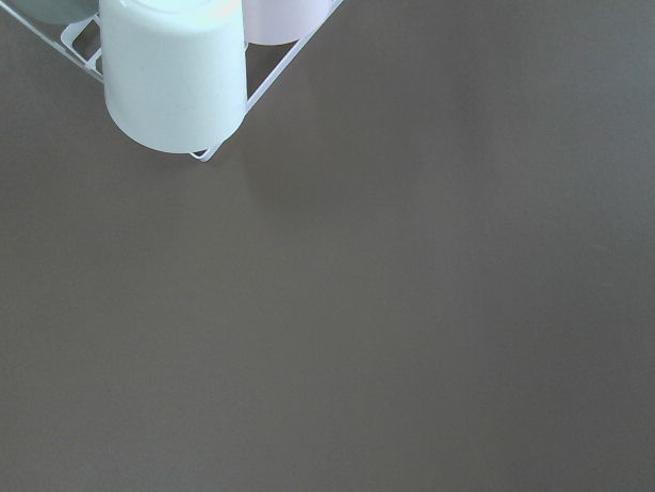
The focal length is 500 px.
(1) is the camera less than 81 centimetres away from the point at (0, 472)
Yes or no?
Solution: Yes
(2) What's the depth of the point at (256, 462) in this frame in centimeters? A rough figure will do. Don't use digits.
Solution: Thirty-seven centimetres
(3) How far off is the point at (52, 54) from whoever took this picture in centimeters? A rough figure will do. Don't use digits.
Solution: Thirty-six centimetres
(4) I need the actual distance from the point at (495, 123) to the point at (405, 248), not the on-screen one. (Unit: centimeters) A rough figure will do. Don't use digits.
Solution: Eleven centimetres
